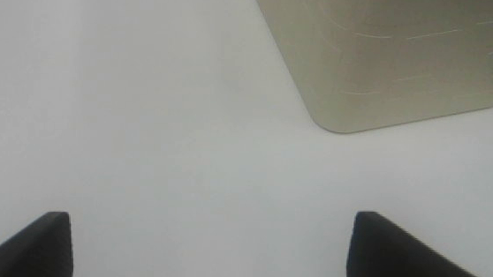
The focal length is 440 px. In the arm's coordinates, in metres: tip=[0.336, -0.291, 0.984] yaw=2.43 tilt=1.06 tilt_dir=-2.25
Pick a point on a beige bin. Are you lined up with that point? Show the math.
Beige bin: at (380, 18)
Going straight down, the gripper lands: below the image
Error right in the image ≈ 0.121 m
Error up in the image ≈ 0.214 m
Image right, in the arm's axes = (cos(yaw), sin(yaw)) = (cos(2.43), sin(2.43)) = (-0.757, 0.653)
Image up, in the arm's axes = (-sin(yaw), cos(yaw)) = (-0.653, -0.757)
Move = error right * image right + error up * image up = 0.121 * (-0.757, 0.653) + 0.214 * (-0.653, -0.757) = (-0.231, -0.083) m
New position = tip + move = (0.336, -0.291) + (-0.231, -0.083) = (0.105, -0.374) m
Distance to move = sqrt((-0.231)^2 + (-0.083)^2) = 0.245 m
Lined up (within 0.02 m)? 0.245 >= 0.02, so no
